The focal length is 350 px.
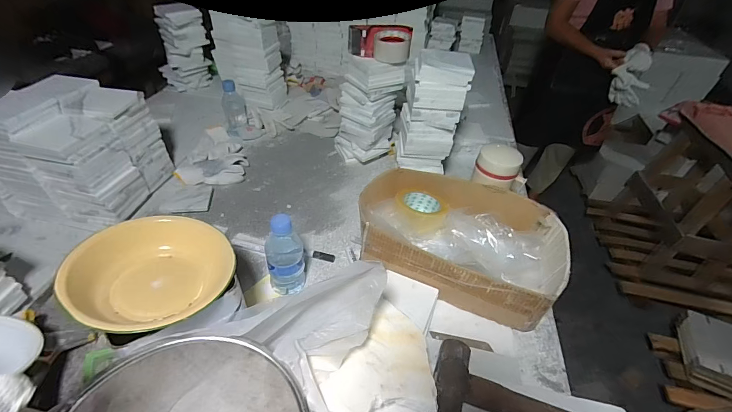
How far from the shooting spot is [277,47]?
101.5 centimetres

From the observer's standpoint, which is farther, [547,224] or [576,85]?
[576,85]

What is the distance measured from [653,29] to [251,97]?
1.484m

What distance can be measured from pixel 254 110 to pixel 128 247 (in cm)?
61.7

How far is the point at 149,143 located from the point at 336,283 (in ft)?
1.956

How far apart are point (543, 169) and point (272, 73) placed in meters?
1.507

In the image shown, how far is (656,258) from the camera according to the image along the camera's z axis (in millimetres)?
1585

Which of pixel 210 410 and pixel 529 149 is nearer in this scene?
pixel 210 410

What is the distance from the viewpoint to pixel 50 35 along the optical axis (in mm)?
1375

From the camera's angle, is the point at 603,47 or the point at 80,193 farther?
the point at 603,47

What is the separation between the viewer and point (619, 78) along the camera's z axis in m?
1.284

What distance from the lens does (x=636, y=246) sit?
1.656m

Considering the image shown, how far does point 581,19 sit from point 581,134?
511 mm

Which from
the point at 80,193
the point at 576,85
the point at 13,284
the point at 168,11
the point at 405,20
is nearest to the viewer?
the point at 13,284

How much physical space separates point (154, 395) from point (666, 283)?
2.034 metres

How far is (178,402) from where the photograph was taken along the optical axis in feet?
1.455

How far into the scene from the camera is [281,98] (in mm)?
1092

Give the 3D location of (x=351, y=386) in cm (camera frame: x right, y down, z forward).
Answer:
(-1.7, 21.8, 41.9)

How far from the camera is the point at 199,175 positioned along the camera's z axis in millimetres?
815

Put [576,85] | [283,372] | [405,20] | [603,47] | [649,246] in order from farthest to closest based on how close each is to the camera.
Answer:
[649,246], [576,85], [603,47], [405,20], [283,372]

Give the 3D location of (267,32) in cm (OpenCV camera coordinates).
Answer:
(-27.4, -47.9, 96.0)

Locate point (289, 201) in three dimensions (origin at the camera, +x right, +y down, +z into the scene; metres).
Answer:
(-0.177, -0.010, 0.804)

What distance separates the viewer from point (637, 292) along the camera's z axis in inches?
59.54
